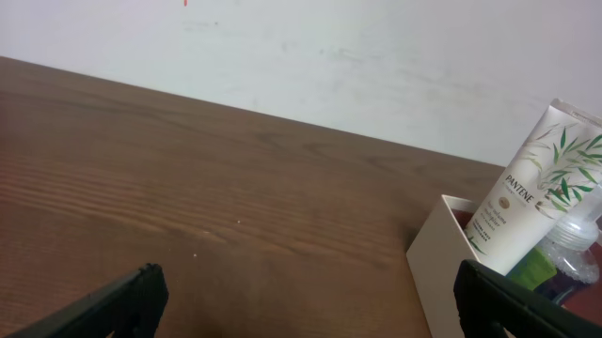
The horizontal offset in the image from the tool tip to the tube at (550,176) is 0.185 metres right.
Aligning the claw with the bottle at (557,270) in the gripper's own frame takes 0.214 metres right and 0.116 metres down.
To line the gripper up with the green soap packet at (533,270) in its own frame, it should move 0.204 metres right and 0.126 metres down.
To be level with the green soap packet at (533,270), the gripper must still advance 0.130 metres.
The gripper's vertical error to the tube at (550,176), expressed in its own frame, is 0.032 metres down.
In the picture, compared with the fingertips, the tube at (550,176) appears higher.
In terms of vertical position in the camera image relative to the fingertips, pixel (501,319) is further down.
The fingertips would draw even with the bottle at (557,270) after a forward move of 0.121 metres.
